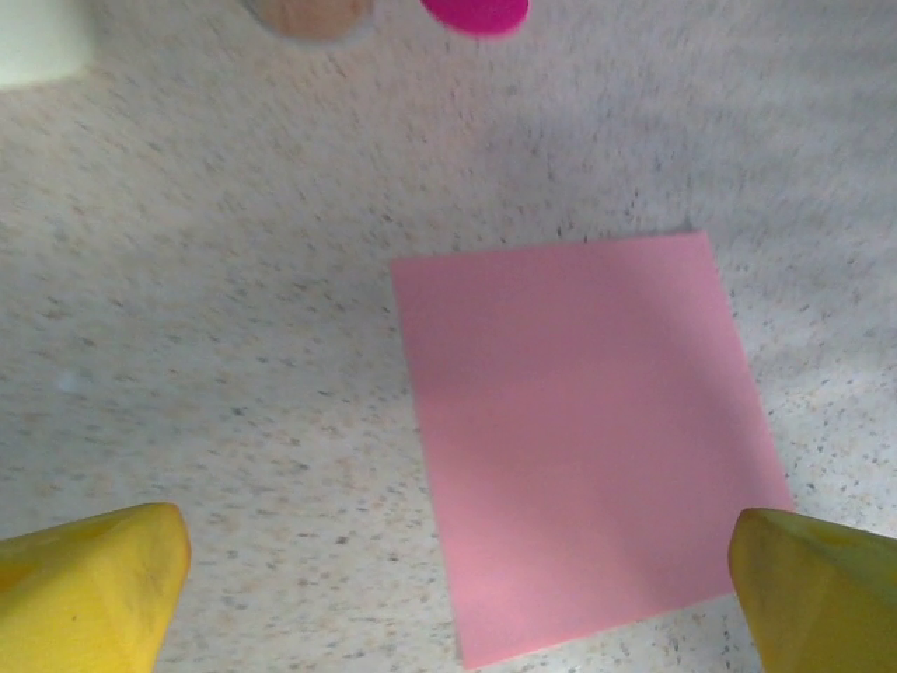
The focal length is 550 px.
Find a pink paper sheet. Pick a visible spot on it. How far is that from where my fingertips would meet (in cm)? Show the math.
Where the fingertips would meet: at (455, 536), depth: about 9.3 cm
Pink paper sheet: at (599, 449), depth: about 27.9 cm
Ahead = object depth - fingertip depth = 27.9 - 9.3 = 18.6 cm
Right of the fingertips: about 7.6 cm
Down from the fingertips: about 2.4 cm
Distance = sqrt(ahead^2 + right^2 + down^2) = sqrt(18.6^2 + 7.6^2 + 2.4^2) = 20.2 cm
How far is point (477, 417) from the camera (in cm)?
27.1
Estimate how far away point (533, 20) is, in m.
0.355
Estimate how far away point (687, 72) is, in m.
0.372
